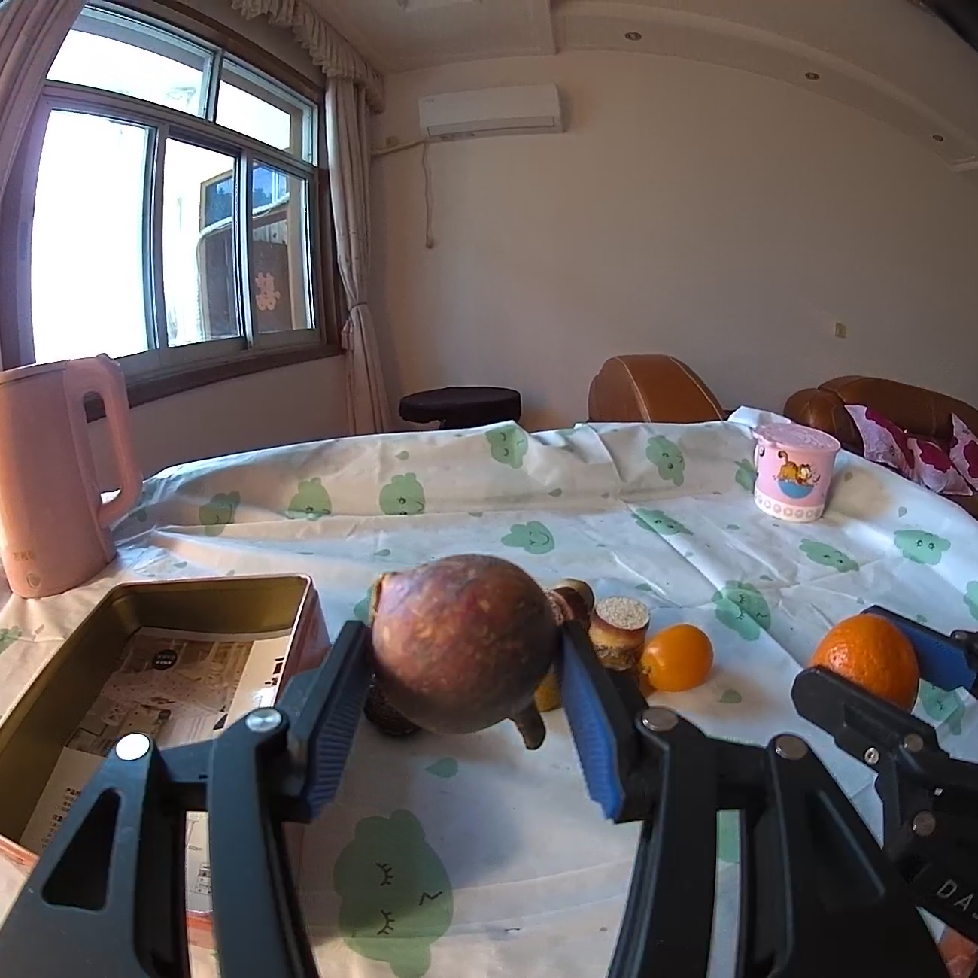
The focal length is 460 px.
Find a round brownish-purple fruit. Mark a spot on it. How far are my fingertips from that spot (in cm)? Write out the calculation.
Where the fingertips would meet: at (461, 634), depth ≈ 13.1 cm
Round brownish-purple fruit: at (465, 636), depth ≈ 9.8 cm
Forward = object depth - fingertip depth = 9.8 - 13.1 = -3.3 cm
Right of the fingertips ≈ 0.1 cm
Down from the fingertips ≈ -0.8 cm
Total distance = √(forward² + right² + down²) = √((-3.3)² + 0.1² + (-0.8)²) = 3.4 cm
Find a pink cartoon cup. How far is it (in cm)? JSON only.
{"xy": [795, 460], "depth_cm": 36.5}
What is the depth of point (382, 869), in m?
0.133
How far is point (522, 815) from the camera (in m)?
0.155
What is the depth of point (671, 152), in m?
1.778
